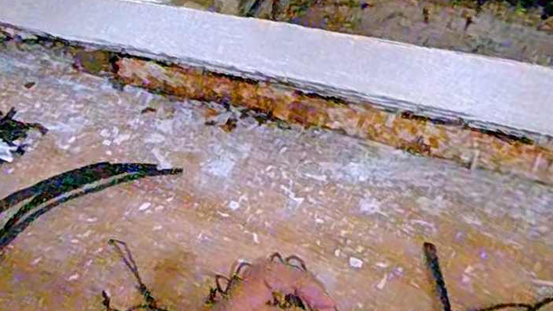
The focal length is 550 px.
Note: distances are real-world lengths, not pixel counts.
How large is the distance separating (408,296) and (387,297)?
0.02 metres

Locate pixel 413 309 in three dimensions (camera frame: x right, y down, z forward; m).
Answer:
(0.103, 0.117, 0.470)

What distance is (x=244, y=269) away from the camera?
48.9cm

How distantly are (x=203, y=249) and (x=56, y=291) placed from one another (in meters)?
0.13

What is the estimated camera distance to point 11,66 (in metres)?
0.70

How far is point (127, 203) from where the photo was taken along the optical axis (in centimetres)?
53.2

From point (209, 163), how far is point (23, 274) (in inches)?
8.20

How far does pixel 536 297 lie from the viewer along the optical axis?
487mm

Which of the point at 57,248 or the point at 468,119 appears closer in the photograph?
the point at 57,248

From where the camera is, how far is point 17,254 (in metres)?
0.48

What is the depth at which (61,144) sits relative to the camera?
1.924 feet

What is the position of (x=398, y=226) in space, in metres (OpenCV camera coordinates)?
(0.107, 0.062, 0.534)

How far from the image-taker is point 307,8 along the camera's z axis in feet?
5.31

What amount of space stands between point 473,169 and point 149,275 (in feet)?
1.09

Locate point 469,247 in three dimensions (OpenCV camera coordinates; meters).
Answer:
(0.162, 0.076, 0.519)

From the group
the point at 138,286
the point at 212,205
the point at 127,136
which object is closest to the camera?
the point at 138,286

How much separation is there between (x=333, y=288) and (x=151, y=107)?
30.0 centimetres

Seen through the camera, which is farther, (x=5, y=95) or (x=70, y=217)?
(x=5, y=95)

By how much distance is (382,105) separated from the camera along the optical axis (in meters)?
0.58

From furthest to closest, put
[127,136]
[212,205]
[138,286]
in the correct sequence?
[127,136] > [212,205] > [138,286]

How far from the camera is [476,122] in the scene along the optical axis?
548mm

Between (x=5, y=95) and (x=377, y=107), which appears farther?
(x=5, y=95)

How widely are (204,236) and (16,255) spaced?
0.17 meters
